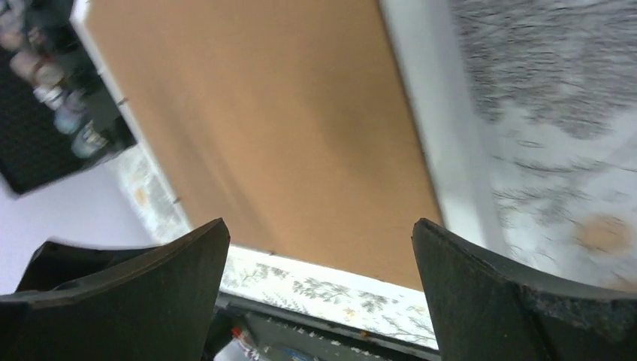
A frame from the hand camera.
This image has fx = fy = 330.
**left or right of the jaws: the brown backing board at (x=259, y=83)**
left

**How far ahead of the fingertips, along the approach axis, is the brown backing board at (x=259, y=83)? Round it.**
roughly 13 cm

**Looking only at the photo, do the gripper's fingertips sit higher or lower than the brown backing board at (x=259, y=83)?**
lower

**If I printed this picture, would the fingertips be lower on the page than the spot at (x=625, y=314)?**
no

